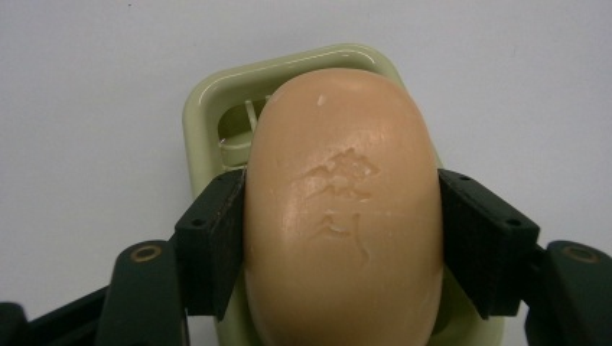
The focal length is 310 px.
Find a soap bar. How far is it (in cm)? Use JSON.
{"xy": [342, 206], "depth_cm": 7.3}
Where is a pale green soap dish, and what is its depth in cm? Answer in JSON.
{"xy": [225, 101], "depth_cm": 12.4}
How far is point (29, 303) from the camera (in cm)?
12.5
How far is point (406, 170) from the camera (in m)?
0.078
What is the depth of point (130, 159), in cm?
14.6
